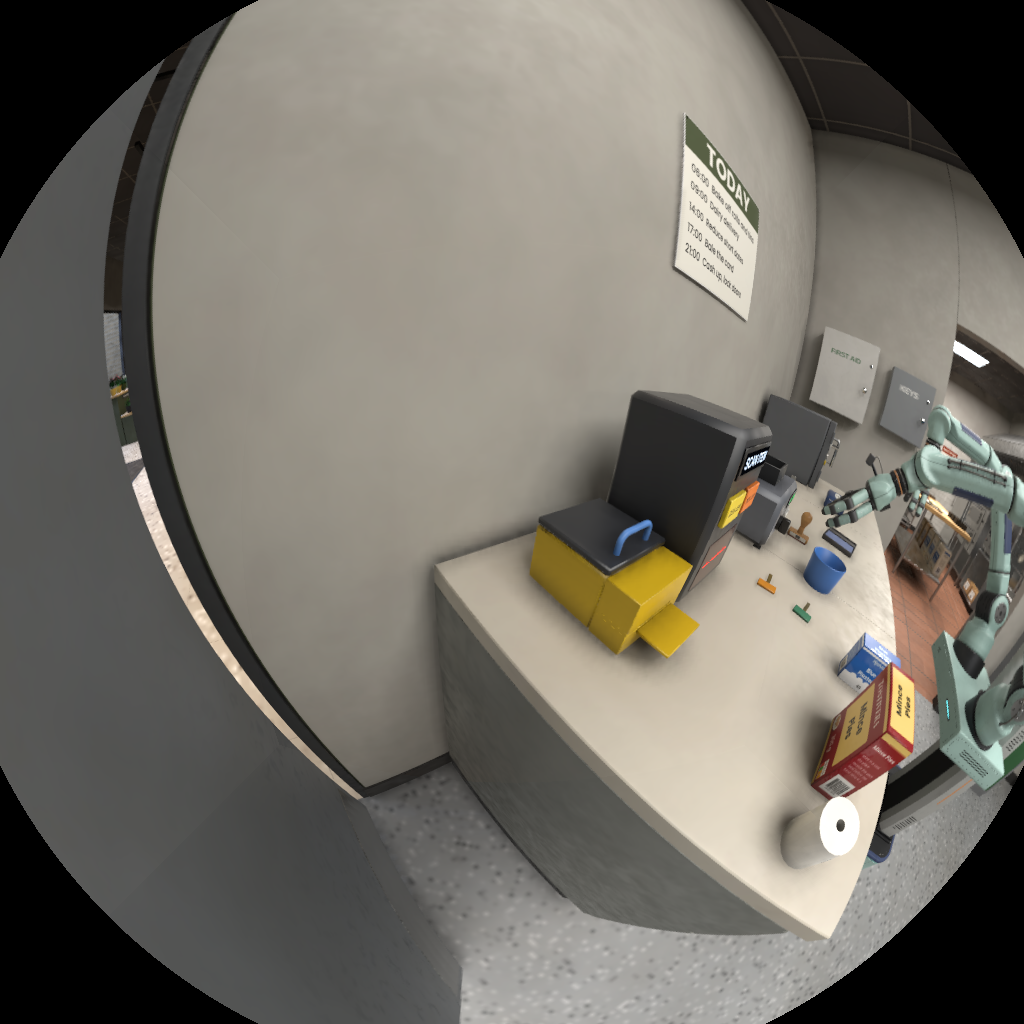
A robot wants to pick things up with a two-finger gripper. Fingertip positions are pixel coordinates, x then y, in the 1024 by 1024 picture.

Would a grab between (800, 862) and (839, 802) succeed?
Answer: No

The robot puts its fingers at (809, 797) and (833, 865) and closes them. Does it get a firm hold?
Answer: Yes

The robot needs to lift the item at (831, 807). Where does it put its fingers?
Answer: [[811, 800], [822, 870]]

